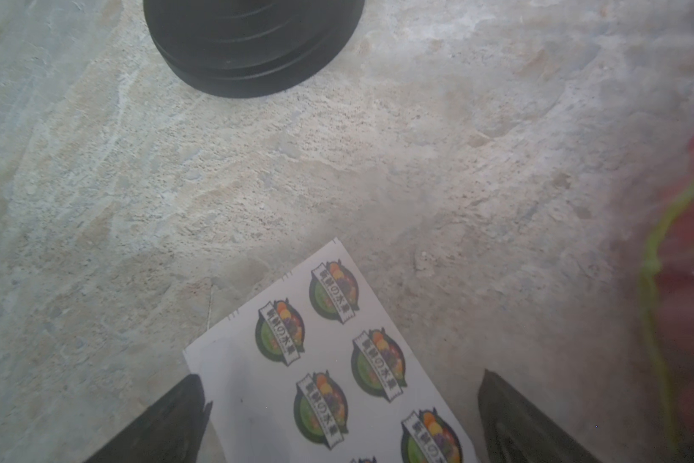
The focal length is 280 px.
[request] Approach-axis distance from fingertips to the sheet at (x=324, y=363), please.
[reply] 8 millimetres
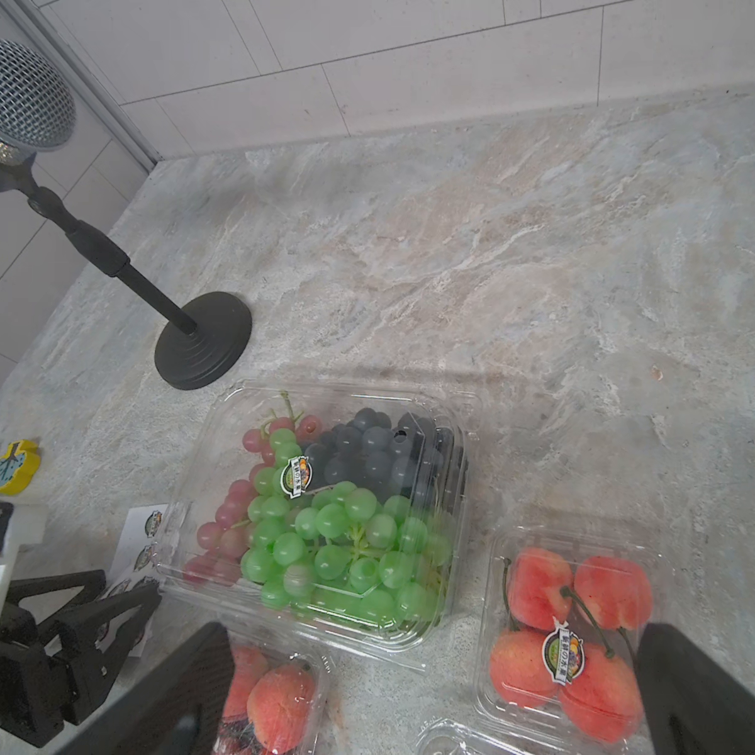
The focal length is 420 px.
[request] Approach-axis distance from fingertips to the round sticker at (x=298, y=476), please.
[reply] 152 millimetres
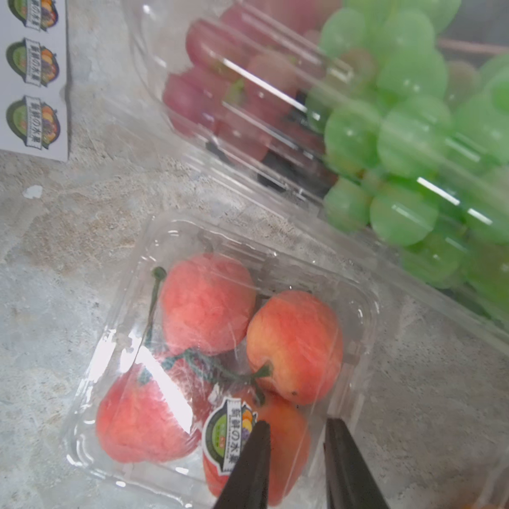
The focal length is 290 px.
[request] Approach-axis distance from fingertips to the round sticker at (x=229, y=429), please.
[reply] 10 millimetres
